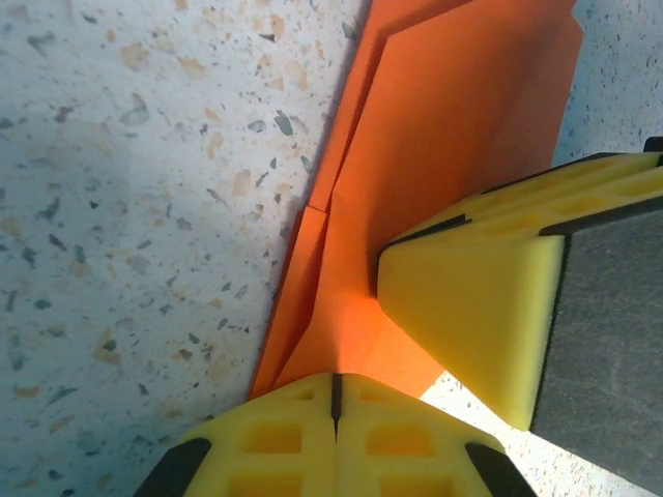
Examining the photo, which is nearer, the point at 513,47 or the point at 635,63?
the point at 513,47

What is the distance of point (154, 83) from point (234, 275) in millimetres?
36

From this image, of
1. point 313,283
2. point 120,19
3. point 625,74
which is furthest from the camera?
point 625,74

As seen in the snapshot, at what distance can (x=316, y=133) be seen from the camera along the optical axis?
0.279ft

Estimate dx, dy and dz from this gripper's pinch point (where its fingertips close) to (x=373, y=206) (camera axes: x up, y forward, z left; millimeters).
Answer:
(44, 0, -8)

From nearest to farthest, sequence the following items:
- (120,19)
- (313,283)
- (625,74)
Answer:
(120,19) → (313,283) → (625,74)

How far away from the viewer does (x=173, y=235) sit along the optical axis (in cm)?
7.1

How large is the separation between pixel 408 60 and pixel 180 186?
0.06m

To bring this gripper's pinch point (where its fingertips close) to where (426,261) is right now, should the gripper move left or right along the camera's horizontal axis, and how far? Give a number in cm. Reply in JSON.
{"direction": "right", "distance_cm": 1.7}

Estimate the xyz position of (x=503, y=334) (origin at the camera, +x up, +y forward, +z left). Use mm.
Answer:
(-14, 66, -28)

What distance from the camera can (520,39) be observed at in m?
0.12

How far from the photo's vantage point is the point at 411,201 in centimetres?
10.1

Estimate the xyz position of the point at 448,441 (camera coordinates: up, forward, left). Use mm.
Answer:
(-30, 62, -18)

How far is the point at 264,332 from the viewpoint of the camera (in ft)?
0.27

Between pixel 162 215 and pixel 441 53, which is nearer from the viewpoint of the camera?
pixel 162 215

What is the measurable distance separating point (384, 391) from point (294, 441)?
0.066 feet

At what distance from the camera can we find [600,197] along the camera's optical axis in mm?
69

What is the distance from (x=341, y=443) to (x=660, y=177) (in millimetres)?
70

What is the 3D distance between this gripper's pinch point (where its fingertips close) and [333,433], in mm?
28

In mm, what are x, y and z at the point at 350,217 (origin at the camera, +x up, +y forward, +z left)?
(7, 90, -4)

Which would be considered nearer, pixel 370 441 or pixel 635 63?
pixel 370 441

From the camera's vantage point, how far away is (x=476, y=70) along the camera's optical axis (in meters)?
0.11

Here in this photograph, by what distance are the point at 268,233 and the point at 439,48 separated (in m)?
0.06

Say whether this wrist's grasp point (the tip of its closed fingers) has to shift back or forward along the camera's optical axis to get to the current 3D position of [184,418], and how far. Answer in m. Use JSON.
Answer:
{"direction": "back", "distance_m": 0.017}

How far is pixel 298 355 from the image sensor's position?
0.09 m

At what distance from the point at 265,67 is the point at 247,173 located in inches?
0.81

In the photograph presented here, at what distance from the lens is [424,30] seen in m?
0.10
